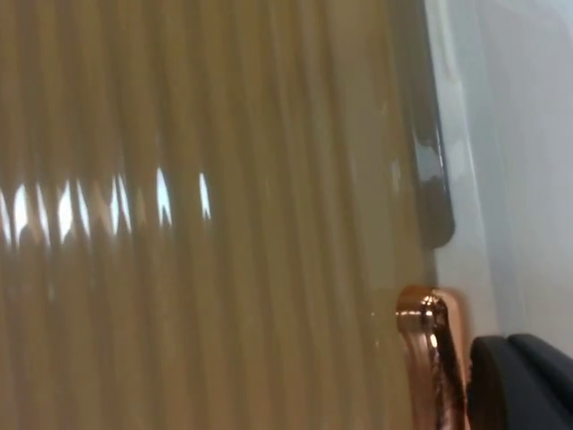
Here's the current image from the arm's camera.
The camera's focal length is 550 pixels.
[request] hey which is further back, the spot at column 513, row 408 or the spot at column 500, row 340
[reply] The spot at column 500, row 340.
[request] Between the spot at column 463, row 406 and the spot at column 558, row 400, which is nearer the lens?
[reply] The spot at column 558, row 400.
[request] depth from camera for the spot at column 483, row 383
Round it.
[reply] 11 cm.
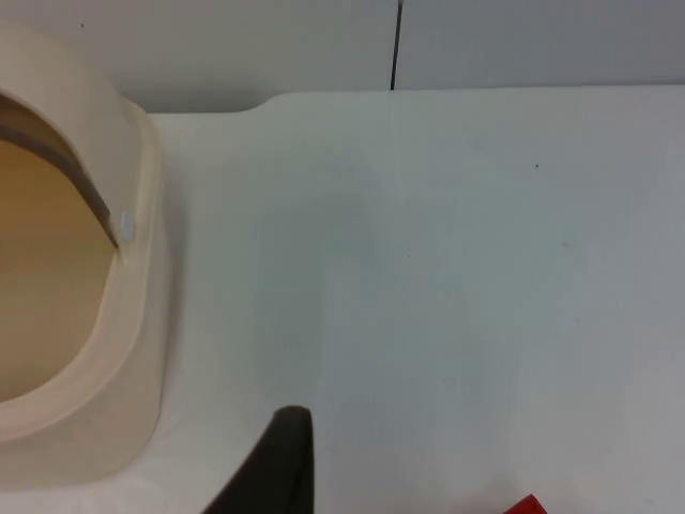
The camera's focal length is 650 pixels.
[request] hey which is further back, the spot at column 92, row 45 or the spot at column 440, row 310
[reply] The spot at column 92, row 45.
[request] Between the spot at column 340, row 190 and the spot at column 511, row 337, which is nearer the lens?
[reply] The spot at column 511, row 337.
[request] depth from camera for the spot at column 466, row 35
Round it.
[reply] 63 cm.
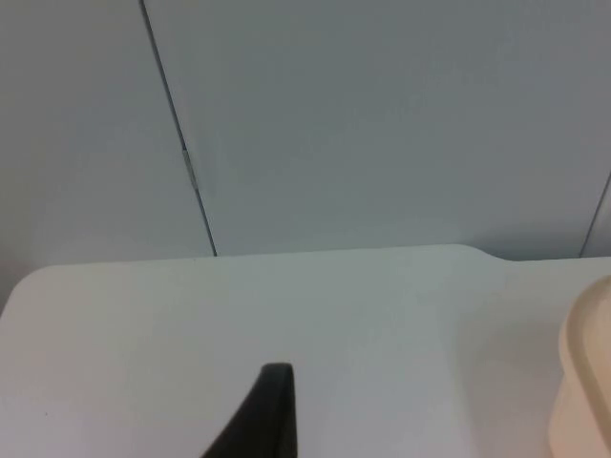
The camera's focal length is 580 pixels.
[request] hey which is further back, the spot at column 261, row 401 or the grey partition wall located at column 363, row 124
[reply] The grey partition wall located at column 363, row 124.
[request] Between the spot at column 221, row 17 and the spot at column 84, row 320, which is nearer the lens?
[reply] The spot at column 221, row 17.
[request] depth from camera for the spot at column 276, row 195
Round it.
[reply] 58 cm.
